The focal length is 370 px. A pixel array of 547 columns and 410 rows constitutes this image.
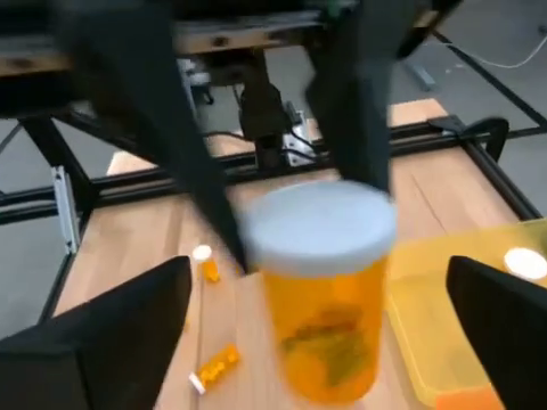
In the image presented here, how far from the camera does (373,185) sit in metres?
0.118

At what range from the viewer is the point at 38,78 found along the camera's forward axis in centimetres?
13.0

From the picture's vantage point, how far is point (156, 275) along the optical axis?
0.296 feet

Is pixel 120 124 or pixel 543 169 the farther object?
pixel 543 169

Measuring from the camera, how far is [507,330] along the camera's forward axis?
3.13 inches

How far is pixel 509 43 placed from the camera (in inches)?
111.90

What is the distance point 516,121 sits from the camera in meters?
2.108

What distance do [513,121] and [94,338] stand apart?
8.396 ft

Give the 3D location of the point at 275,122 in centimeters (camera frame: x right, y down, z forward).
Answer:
(0.3, -14.1, 62.9)

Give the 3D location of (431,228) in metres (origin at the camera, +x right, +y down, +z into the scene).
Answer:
(0.245, 0.036, 0.562)

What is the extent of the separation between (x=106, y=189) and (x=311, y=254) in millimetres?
728

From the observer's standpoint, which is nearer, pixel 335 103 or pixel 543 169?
pixel 335 103

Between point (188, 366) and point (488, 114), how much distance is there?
2375 millimetres

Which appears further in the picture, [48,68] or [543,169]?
[543,169]

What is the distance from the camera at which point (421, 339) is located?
44.0 cm

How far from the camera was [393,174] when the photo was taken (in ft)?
2.174

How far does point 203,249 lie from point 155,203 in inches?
9.24

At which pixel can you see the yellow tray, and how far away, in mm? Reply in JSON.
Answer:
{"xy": [431, 314], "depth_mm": 462}
